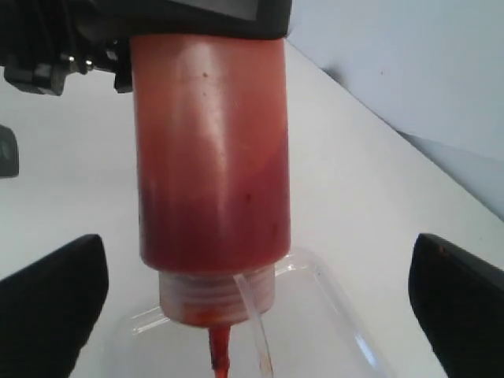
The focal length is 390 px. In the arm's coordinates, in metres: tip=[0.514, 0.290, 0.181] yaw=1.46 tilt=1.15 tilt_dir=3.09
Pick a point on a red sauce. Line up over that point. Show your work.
Red sauce: pixel (213, 224)
Going straight down, the gripper lands at: (256, 281)
Offset right in the image ≈ -0.010 m
Offset up in the image ≈ 0.006 m
Image right, in the arm's axes = (cos(yaw), sin(yaw)) = (cos(1.46), sin(1.46)) = (0.111, 0.994)
Image up, in the arm's axes = (-sin(yaw), cos(yaw)) = (-0.994, 0.111)
Move = offset right * image right + offset up * image up = -0.010 * (0.111, 0.994) + 0.006 * (-0.994, 0.111) = (-0.007, -0.009) m
Target = tip + move = (0.514, 0.290) + (-0.007, -0.009) = (0.507, 0.281) m
Distance to move = sqrt((-0.007)^2 + (-0.009)^2) = 0.011 m
Lined up to begin with (within 0.02 m)? 0.011 < 0.02, so yes
